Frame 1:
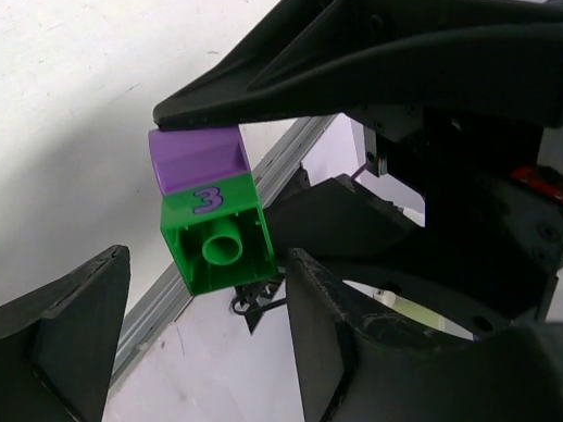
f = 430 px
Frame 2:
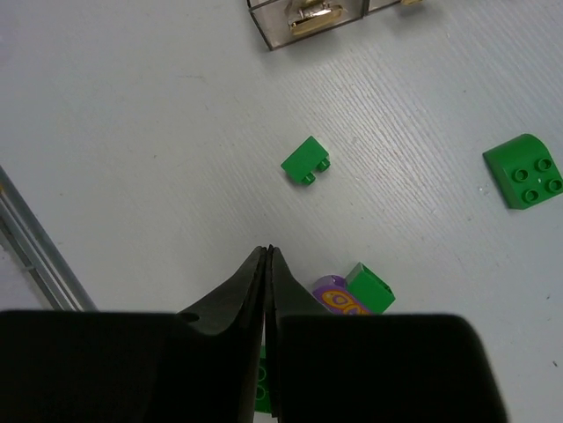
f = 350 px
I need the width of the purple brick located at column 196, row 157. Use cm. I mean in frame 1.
1.9 cm
